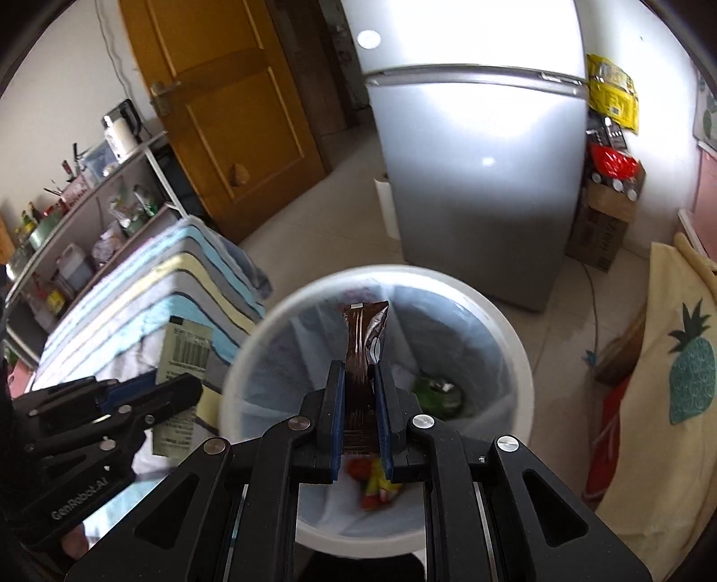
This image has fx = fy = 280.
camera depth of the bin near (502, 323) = 0.188m
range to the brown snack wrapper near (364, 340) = 0.128m
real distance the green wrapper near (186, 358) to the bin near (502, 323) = 0.218m
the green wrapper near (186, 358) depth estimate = 0.140m
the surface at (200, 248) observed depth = 0.386m
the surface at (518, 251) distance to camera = 0.565m
